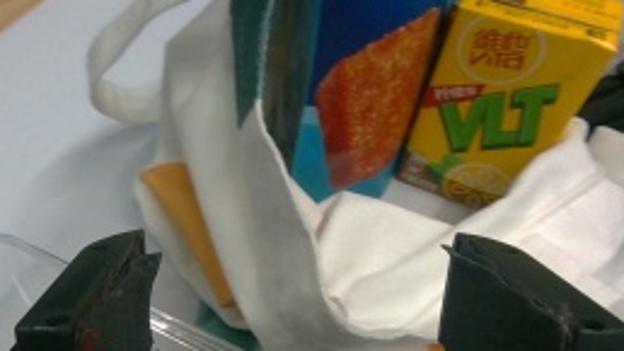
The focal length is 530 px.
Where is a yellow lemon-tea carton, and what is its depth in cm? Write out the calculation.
Location: (533, 39)
Edge pixels: (438, 63), (574, 113)
Span in pixels = √((574 - 438)² + (113 - 63)²) = 145 px
Physical span ≈ 6.2 cm
Distance = focal length · physical span / span in pixels = 530 · 6.2 / 145 = 22.7 cm
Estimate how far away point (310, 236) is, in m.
0.146
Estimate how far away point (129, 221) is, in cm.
28.3
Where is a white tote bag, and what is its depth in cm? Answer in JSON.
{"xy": [315, 272], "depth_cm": 14.4}
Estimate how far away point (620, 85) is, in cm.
28.9
